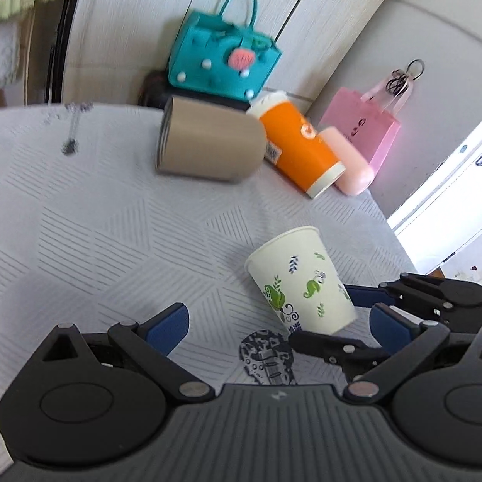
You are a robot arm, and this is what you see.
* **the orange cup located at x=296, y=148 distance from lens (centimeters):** 33
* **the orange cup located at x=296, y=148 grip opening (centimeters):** 7
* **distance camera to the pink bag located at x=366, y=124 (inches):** 36
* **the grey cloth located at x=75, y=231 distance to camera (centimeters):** 19
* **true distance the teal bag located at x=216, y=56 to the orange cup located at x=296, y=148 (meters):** 0.52
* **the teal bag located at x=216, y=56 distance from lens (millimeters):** 644
